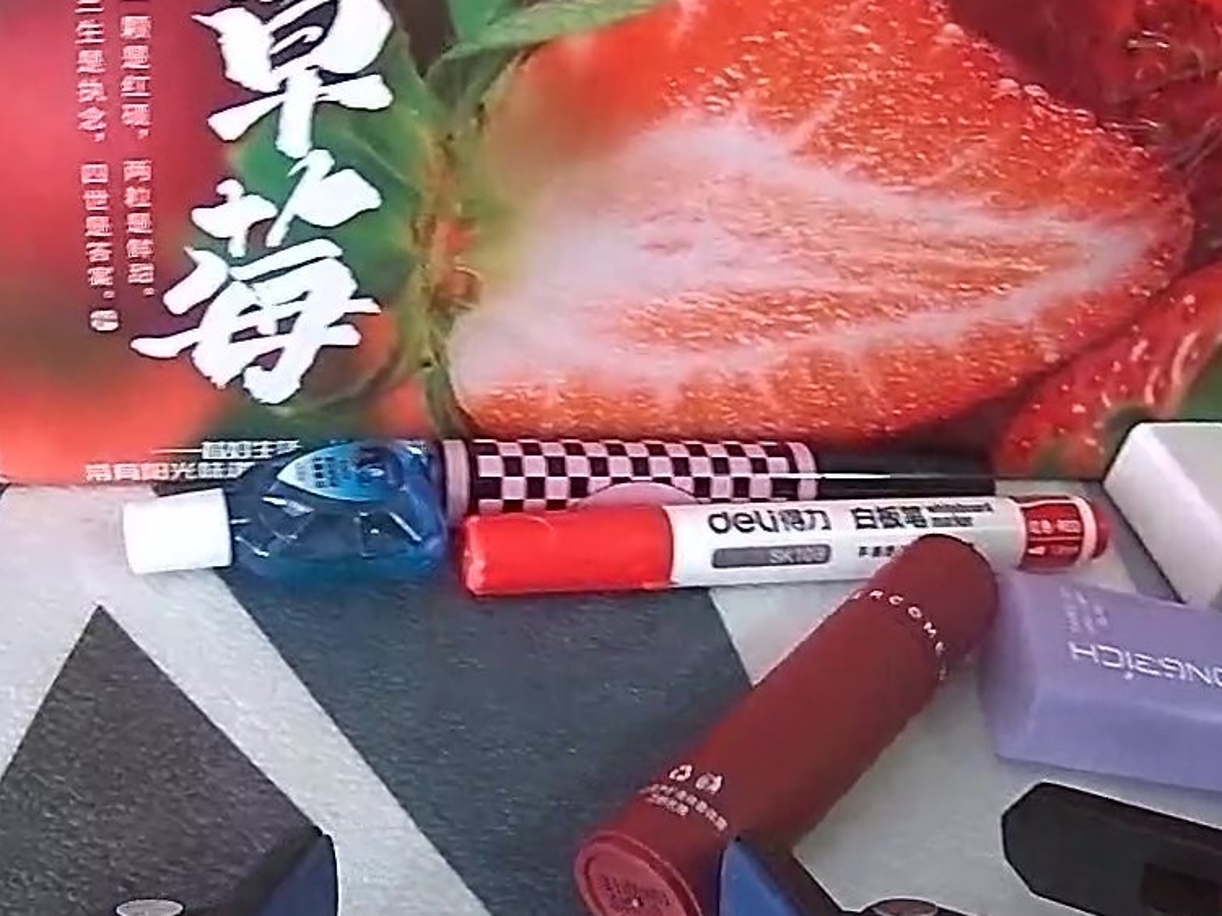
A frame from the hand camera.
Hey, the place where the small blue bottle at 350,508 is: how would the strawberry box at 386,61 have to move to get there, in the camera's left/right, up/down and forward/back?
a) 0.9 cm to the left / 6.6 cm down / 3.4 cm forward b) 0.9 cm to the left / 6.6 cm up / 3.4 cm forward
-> a
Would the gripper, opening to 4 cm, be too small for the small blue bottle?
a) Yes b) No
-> b
